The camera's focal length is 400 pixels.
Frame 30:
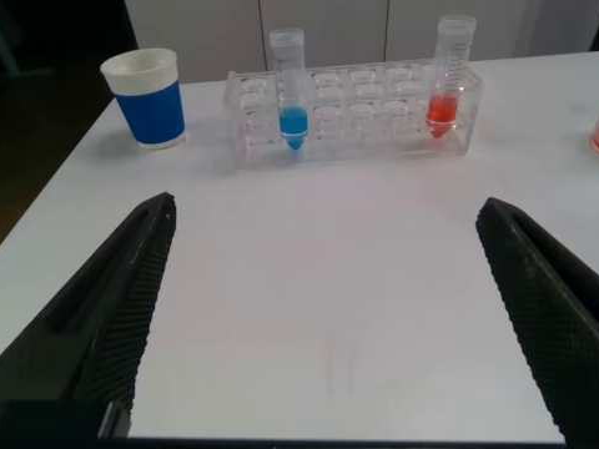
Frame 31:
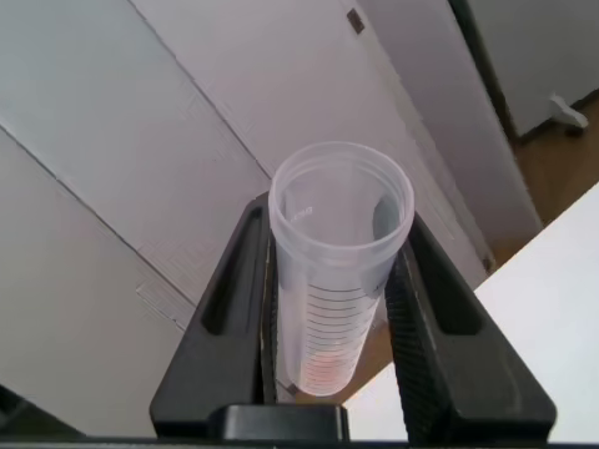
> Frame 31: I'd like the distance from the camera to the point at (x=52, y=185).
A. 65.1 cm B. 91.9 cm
B
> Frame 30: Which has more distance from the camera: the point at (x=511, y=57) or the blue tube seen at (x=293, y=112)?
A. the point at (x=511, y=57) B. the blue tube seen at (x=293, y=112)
A
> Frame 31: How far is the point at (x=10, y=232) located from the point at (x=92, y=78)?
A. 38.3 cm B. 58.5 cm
A
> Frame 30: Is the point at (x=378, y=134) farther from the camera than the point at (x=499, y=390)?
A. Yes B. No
A
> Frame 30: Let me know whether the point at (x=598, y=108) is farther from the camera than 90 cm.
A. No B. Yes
A
